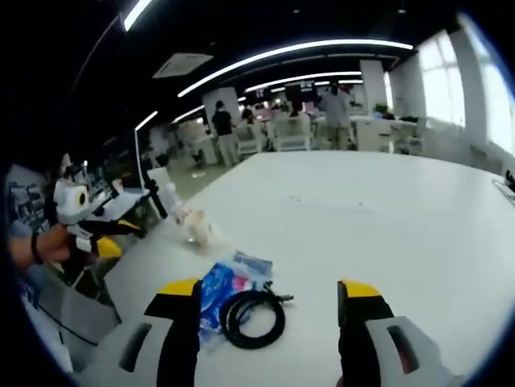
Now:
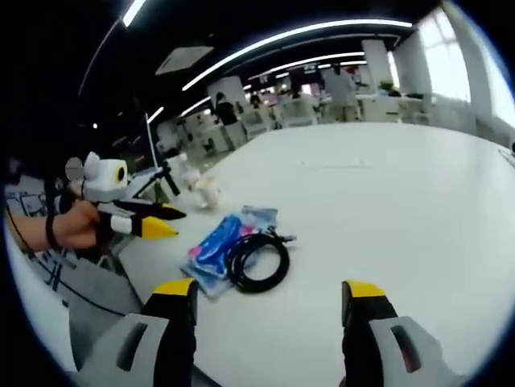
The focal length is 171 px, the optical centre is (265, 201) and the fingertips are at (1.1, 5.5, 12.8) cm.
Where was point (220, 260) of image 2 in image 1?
[213, 313]
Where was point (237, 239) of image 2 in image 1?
[230, 295]
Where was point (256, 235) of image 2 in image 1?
[250, 293]
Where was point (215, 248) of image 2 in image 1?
[208, 302]
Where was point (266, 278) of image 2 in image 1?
[262, 336]
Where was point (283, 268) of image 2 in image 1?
[279, 327]
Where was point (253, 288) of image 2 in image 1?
[249, 344]
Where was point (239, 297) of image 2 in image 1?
[235, 351]
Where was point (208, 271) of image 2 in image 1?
[202, 325]
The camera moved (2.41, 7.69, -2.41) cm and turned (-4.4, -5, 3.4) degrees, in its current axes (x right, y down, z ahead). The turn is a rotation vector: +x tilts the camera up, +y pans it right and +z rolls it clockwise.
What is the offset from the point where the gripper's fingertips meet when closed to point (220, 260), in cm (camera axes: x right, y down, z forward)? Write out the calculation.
Match in image 1: (213, 313)
Lens distortion: too large to triangulate
Depth ≈ 28.7 cm
Right of the camera ≈ -8.1 cm
Down from the camera ≈ 10.5 cm
From the fingertips = (right, down, depth) − fingertips = (-8.1, 10.5, 28.7) − (1.1, 5.5, 12.8) = (-9.2, 5.0, 15.9) cm
Between the fingers? no
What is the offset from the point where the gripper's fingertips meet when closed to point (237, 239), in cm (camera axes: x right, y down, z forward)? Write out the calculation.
Match in image 1: (230, 295)
Lens distortion: too large to triangulate
Depth ≈ 31.4 cm
Right of the camera = (x − centre x) × depth / focal length = (237 − 265) × 31.4 / 171 = -5.1 cm
Down from the camera = (y − centre y) × depth / focal length = (239 − 201) × 31.4 / 171 = 7.0 cm
From the fingertips = (right, down, depth) − fingertips = (-5.1, 7.0, 31.4) − (1.1, 5.5, 12.8) = (-6.2, 1.5, 18.6) cm
Between the fingers? no
